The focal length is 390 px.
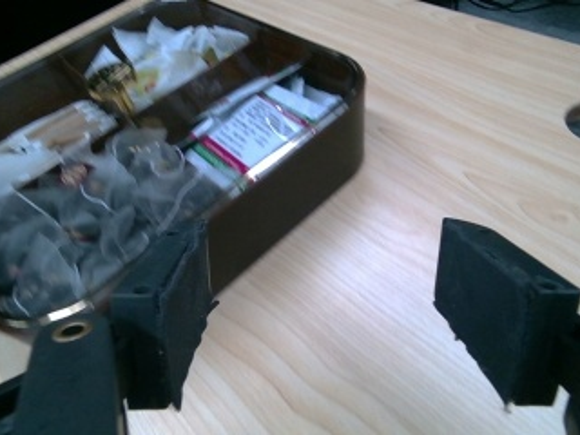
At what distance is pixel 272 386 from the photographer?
20.7 cm

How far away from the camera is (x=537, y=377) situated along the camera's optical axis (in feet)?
0.235

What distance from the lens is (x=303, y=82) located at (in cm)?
29.0

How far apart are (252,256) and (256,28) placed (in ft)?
0.617

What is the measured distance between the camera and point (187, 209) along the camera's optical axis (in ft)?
0.698

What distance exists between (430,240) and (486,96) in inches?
5.85

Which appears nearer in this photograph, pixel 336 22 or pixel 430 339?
pixel 430 339

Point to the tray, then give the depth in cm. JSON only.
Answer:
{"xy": [287, 212], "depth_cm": 24.6}

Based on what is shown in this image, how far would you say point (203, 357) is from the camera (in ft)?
0.724

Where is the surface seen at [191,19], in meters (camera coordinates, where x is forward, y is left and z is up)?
(0.365, 0.092, 0.185)

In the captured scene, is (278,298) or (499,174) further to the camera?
(499,174)

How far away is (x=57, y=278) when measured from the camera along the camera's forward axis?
0.654ft

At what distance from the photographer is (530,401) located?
73mm

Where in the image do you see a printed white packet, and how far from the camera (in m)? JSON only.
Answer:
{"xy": [256, 127], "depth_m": 0.249}

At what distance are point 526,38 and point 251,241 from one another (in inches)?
12.48

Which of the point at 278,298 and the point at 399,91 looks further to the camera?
the point at 399,91

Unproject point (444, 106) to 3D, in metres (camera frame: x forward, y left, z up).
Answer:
(0.315, -0.124, 0.089)

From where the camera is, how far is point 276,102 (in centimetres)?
26.0

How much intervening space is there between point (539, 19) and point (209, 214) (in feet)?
6.018
